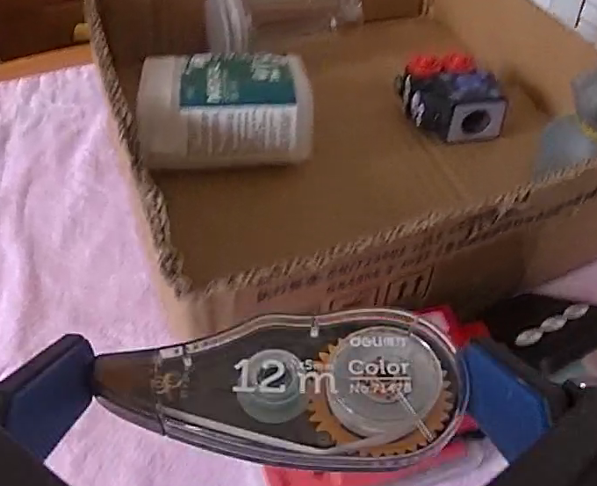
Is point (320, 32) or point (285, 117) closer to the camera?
point (285, 117)

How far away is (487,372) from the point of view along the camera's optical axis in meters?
0.122

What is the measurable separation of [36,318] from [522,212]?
0.215 meters

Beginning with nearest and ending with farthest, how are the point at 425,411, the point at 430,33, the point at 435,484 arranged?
the point at 425,411 → the point at 435,484 → the point at 430,33

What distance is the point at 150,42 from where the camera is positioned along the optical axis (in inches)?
15.44

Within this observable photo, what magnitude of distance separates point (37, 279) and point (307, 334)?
21.0cm

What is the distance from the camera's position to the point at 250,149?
309 millimetres

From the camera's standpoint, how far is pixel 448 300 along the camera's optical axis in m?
0.270

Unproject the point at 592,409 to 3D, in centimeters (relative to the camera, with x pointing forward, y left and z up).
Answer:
(8.9, -4.3, -2.5)

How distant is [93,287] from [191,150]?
0.079 m

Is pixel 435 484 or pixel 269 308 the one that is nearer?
pixel 269 308

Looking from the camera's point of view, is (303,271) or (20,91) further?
(20,91)

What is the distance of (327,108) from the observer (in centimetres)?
37.3

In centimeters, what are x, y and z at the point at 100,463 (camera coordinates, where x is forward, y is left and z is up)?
(24.0, 7.7, -8.8)

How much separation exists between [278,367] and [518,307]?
0.188 metres

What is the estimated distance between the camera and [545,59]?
0.362m

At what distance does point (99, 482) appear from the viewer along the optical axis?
235mm

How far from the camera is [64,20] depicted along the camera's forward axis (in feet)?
2.887

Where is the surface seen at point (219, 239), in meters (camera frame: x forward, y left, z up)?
(0.300, 0.036, 0.001)

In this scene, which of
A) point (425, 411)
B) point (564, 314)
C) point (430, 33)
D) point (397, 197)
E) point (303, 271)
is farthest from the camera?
point (430, 33)

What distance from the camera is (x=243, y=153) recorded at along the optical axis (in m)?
0.309

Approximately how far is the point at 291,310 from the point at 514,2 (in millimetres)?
262

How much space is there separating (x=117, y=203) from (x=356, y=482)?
0.189 meters
